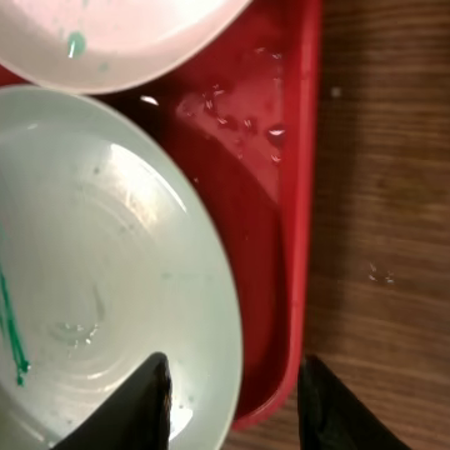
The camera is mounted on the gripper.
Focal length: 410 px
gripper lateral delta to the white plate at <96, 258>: left: 2.4 in
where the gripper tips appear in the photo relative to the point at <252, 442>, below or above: above
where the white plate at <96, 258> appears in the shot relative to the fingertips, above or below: above
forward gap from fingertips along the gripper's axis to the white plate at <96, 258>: 3.3 in
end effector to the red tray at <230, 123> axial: 3.1 in
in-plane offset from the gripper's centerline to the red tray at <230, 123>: left: 0.1 in, up: 1.7 in
